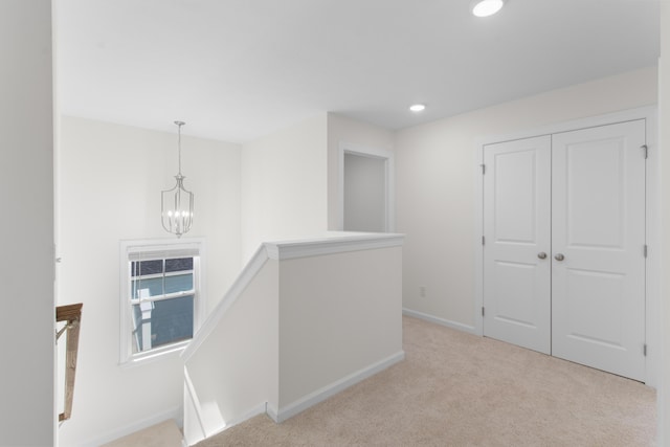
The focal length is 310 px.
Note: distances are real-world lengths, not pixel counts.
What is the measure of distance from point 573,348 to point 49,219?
3.59m

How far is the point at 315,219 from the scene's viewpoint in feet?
11.4

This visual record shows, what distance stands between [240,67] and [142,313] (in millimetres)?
3668

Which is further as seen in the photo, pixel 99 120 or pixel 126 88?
pixel 99 120

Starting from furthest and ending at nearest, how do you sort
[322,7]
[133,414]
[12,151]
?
[133,414] → [322,7] → [12,151]

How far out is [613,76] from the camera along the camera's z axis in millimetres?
2438

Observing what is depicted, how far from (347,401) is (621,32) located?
9.58 feet

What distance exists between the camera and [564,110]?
268cm

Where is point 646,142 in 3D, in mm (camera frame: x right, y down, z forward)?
(2339, -605, 2303)

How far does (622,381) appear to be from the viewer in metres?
2.35

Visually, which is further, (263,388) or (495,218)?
(495,218)

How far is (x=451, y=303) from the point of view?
346 centimetres

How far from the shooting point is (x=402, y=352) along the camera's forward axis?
2666 millimetres

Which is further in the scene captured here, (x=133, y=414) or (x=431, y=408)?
(x=133, y=414)

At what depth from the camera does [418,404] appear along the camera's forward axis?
6.68 ft

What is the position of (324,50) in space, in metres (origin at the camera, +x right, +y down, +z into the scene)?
(-0.08, -1.19, 2.12)

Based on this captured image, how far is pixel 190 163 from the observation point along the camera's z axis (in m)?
4.43

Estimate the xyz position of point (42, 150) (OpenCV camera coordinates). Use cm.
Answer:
(-90, -22, 94)

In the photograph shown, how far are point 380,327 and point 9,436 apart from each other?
6.84 ft

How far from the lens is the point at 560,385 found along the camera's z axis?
7.50 feet

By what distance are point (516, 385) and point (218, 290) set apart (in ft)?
13.0

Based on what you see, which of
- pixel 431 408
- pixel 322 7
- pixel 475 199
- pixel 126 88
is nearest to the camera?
pixel 322 7

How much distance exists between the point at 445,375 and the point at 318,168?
230 centimetres
